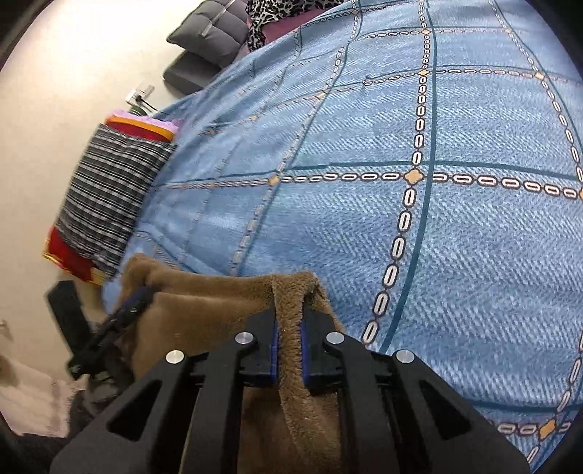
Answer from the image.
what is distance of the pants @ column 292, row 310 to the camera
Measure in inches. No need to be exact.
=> ~4 in
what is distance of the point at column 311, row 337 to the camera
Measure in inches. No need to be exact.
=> ~3 in
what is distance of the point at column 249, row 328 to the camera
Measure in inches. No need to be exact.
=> ~3 in
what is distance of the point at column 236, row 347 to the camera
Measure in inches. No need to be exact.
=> ~3 in
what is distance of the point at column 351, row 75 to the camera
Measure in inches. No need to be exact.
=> ~8 in
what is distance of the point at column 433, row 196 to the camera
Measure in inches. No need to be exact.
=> ~4 in
